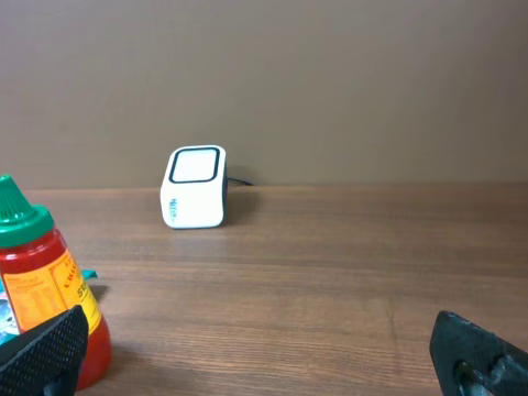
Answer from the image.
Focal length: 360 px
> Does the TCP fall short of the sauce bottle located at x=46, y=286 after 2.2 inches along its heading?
Yes
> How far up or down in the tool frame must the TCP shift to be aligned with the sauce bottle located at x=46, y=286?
3.9 inches down
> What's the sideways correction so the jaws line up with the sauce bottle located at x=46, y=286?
6.2 inches to the left
